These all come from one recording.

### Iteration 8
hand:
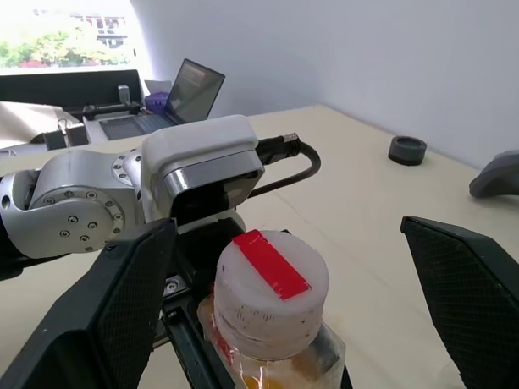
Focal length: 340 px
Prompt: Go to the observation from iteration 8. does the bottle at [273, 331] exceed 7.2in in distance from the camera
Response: nope

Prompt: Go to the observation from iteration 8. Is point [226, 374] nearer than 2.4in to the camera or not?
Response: nope


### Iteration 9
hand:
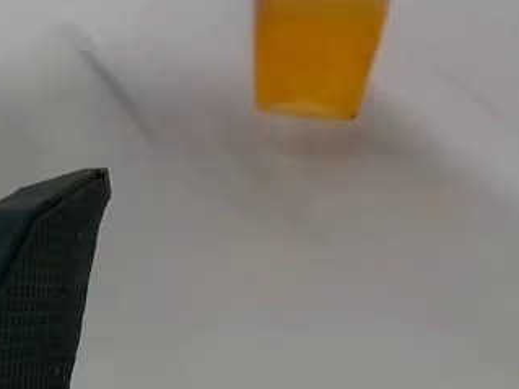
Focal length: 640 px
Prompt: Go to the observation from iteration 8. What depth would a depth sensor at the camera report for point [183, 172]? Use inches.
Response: 4.9

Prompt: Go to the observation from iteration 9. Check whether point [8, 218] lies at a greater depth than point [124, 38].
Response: nope

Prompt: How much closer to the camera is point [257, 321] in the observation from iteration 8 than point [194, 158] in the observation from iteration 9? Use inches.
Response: 9.0

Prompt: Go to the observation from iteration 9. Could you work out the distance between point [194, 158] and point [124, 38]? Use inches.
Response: 4.5

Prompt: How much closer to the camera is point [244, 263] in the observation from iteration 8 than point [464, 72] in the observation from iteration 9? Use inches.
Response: 10.8

